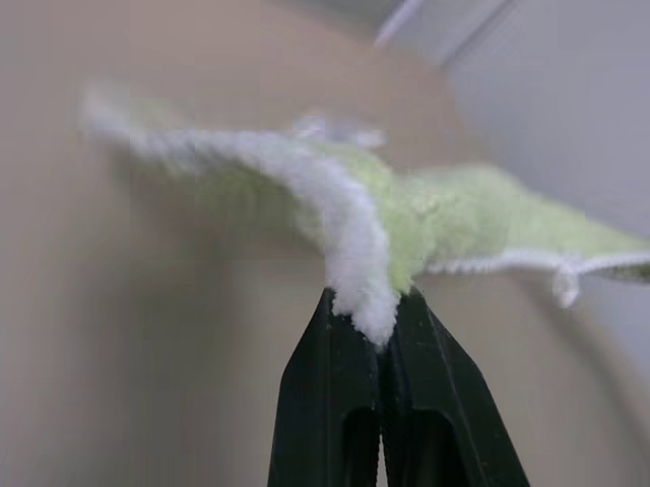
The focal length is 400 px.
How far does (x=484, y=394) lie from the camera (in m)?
0.064

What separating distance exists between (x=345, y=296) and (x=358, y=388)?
17mm

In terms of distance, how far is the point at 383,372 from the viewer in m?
0.069

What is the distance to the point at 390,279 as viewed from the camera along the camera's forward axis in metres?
0.075

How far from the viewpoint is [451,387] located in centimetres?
6.3

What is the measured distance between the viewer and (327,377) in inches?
2.46

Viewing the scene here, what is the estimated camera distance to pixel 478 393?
0.064 m

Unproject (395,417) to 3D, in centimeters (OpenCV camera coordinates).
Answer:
(1.1, 2.8, 6.4)

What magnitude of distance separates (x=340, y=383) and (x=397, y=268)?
26 millimetres

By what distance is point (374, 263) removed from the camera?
0.250 feet

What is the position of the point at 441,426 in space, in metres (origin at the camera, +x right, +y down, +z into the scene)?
(0.017, 0.027, 0.060)

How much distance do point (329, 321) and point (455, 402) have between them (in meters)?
0.024

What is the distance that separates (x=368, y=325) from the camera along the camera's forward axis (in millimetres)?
70

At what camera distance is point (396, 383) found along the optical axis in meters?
0.064

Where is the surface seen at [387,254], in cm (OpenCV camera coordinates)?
(1.2, 0.2, 7.8)

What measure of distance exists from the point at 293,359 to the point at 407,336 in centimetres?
2.0
